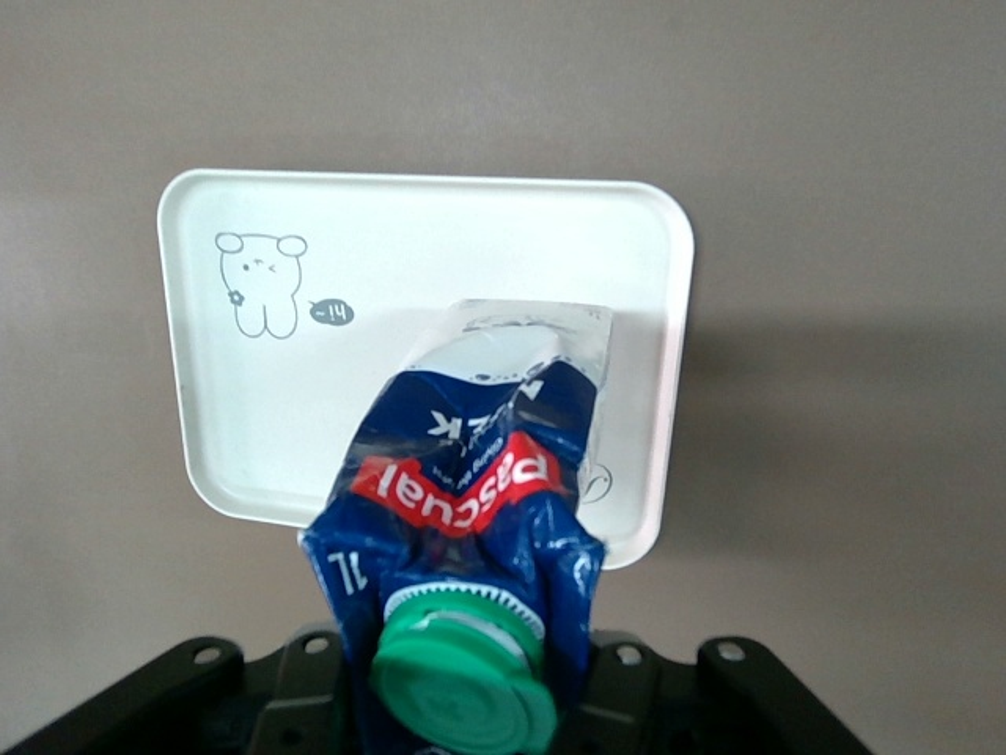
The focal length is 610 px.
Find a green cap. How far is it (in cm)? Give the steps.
Position in the image: (456, 672)
Opposite edges: (371, 673), (539, 673)
Size in pixels = 539 - 371 = 168 px
Real size ≈ 3.0 cm
Depth = focal length · real size / size in pixels = 610 · 3.0 / 168 = 10.9 cm
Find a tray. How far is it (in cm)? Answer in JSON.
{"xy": [285, 354], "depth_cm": 37.9}
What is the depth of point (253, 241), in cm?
36.2
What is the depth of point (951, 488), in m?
0.324
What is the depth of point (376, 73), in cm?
32.4
